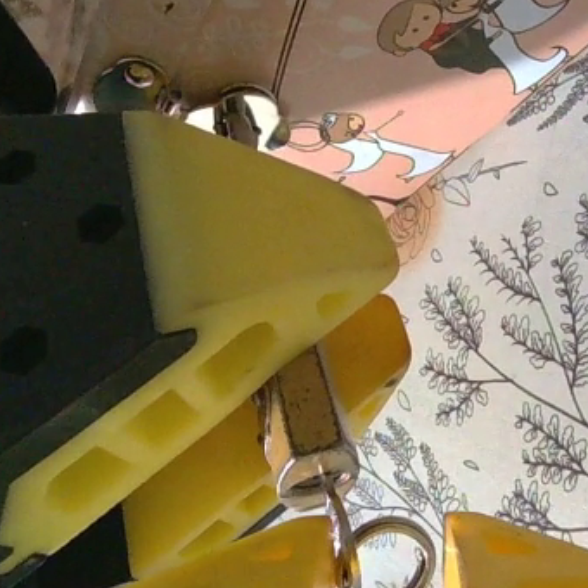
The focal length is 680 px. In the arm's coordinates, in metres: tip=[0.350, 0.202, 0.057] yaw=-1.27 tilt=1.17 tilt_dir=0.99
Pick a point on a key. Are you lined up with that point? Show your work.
Key: pixel (310, 426)
Where the gripper would land if it went straight down: (388, 547)
Offset right in the image ≈ 0.000 m
Offset up in the image ≈ 0.016 m
Image right, in the arm's axes = (cos(yaw), sin(yaw)) = (cos(-1.27), sin(-1.27)) = (0.296, -0.955)
Image up, in the arm's axes = (-sin(yaw), cos(yaw)) = (0.955, 0.296)
Move = offset right · image right + offset up · image up = 0.000 · (0.296, -0.955) + 0.016 · (0.955, 0.296) = (0.015, 0.005) m
Goal = tip + move = (0.350, 0.202) + (0.015, 0.005) = (0.365, 0.207) m
Length of the move = √(0.015² + 0.005²) = 0.016 m
Lined up (within 0.02 m)? 0.016 < 0.02, so yes
